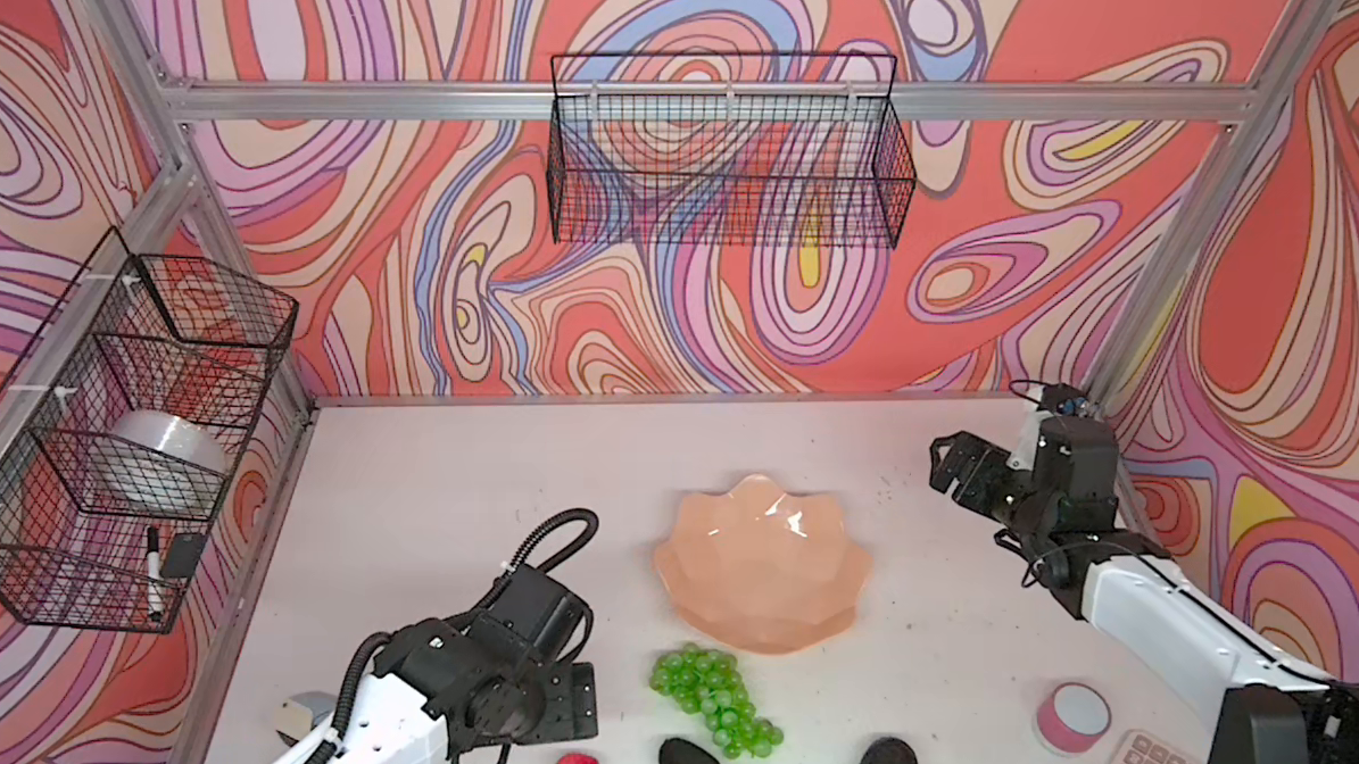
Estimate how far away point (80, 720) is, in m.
0.802
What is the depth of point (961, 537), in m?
1.086
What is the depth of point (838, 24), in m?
0.890
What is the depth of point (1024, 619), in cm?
100.8
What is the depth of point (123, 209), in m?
0.872
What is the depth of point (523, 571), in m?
0.633
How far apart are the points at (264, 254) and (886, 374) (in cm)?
87.8
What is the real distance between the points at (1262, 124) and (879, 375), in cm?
52.3
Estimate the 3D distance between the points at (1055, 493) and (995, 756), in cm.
33.3
